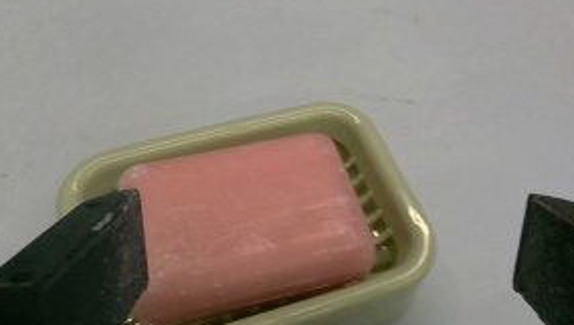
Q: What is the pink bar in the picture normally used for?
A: It is normally used for washing hands or the body.
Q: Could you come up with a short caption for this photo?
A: Pink soap in a dish
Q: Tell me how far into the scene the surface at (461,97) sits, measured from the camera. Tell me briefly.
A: The depth of the surface at (461,97) is 0.231 meters.
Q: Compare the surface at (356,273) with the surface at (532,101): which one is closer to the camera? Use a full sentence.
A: The surface at (356,273) and the surface at (532,101) differ in depth, and the closer of them is the surface at (356,273).
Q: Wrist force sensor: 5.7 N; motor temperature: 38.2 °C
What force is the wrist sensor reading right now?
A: 5.7 N
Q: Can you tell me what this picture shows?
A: A pink bar of soap sits in a pale yellow-green soap dish on a light-coloured surface, with dark gripper fingers at the left and right edges.
